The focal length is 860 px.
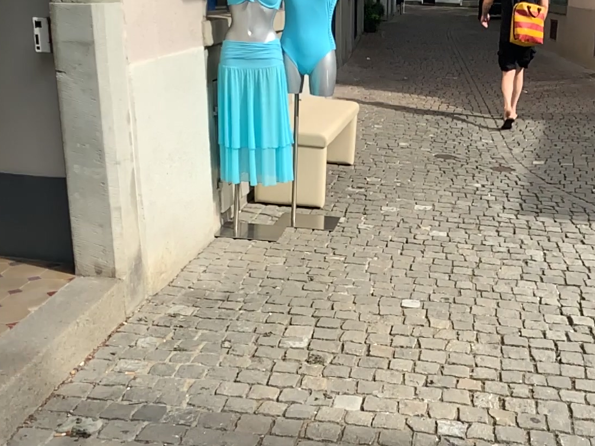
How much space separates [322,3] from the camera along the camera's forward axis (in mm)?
4927

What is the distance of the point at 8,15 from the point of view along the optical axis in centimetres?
363

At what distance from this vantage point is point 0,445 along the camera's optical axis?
2.63m

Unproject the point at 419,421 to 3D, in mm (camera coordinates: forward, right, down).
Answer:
(2877, 412, 674)

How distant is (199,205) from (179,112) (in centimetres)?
54

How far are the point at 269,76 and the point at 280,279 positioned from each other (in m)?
1.11

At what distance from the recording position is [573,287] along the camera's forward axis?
13.8ft

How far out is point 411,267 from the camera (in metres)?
4.43

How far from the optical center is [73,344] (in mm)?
3172

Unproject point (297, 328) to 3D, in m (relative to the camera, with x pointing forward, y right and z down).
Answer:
(3.62, 0.00, 0.44)

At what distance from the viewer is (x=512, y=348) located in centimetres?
347

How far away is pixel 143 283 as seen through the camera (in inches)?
149

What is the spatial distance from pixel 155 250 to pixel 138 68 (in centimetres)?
79

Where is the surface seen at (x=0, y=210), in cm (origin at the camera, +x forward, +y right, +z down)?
(390, -128, -5)

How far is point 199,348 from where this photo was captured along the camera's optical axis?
3.38 m

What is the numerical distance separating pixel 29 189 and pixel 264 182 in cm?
134
